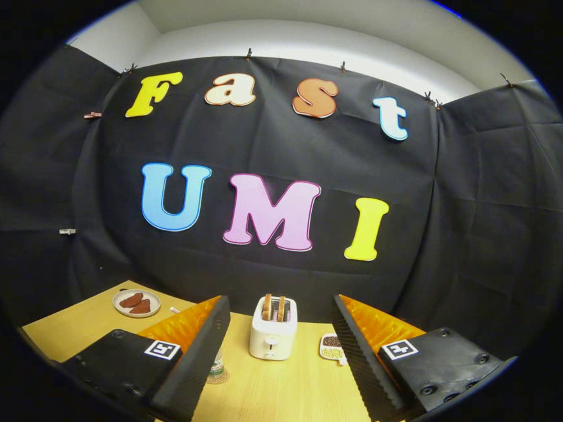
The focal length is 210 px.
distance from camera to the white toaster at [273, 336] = 43 cm
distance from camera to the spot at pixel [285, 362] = 45 cm
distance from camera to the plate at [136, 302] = 58 cm
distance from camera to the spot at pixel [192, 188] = 77 cm
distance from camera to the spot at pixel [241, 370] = 37 cm
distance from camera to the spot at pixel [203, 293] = 78 cm
